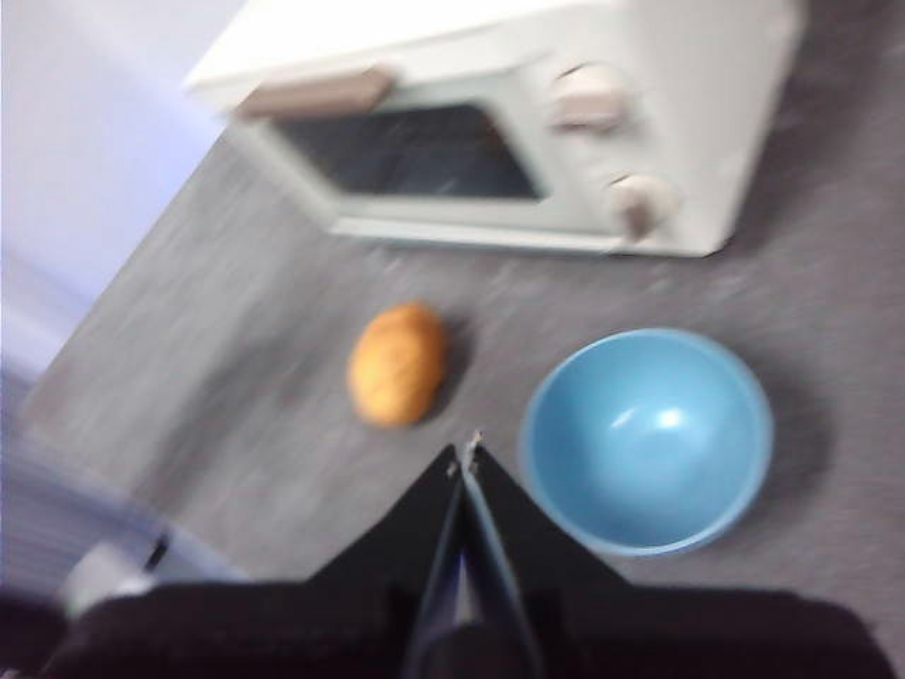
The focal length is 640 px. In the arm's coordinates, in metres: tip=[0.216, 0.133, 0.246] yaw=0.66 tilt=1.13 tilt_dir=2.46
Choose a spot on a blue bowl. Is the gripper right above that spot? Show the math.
Blue bowl: pixel (648, 430)
Where the gripper would land: below the picture
Offset right in the picture: about 0.012 m
Offset up in the picture: about 0.134 m
Picture right, in the arm's axes = (cos(yaw), sin(yaw)) = (cos(0.66), sin(0.66)) = (0.790, 0.613)
Picture up, in the arm's axes = (-sin(yaw), cos(yaw)) = (-0.613, 0.790)
Move = offset right * picture right + offset up * picture up = 0.012 * (0.790, 0.613) + 0.134 * (-0.613, 0.790) = (-0.073, 0.113) m
Target = tip + move = (0.216, 0.133) + (-0.073, 0.113) = (0.143, 0.246) m
Distance to move = sqrt((-0.073)^2 + 0.113^2) = 0.135 m
Lined up (within 0.02 m)? 0.135 >= 0.02, so no
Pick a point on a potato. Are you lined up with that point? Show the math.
Potato: pixel (398, 361)
Where the gripper would land: below the picture
Offset right in the picture: about -0.138 m
Offset up in the picture: about 0.206 m
Picture right, in the arm's axes = (cos(yaw), sin(yaw)) = (cos(0.66), sin(0.66)) = (0.790, 0.613)
Picture up, in the arm's axes = (-sin(yaw), cos(yaw)) = (-0.613, 0.790)
Move = offset right * picture right + offset up * picture up = -0.138 * (0.790, 0.613) + 0.206 * (-0.613, 0.790) = (-0.235, 0.078) m
Target = tip + move = (0.216, 0.133) + (-0.235, 0.078) = (-0.019, 0.211) m
Distance to move = sqrt((-0.235)^2 + 0.078^2) = 0.248 m
Lined up (within 0.02 m)? 0.248 >= 0.02, so no
